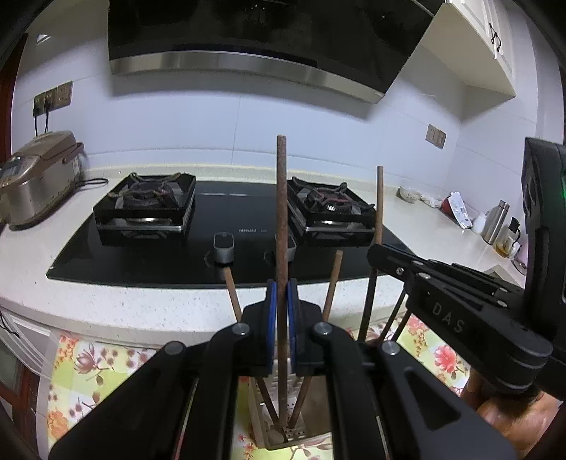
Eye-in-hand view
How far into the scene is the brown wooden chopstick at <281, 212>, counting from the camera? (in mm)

121 mm

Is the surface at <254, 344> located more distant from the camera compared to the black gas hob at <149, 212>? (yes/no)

no

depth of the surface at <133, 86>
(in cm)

47.1 cm

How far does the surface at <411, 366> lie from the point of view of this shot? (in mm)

55 mm

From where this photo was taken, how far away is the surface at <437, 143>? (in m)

0.881 m

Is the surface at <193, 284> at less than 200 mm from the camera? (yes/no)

no

